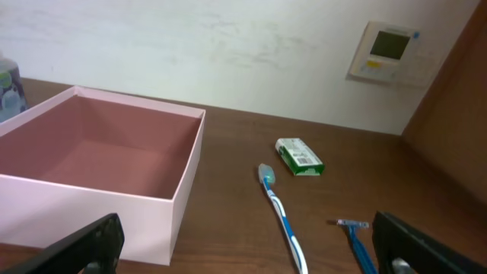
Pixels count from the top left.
Measured at the fingertips, my distance to the toothbrush at <266, 172> is 12.1 in.
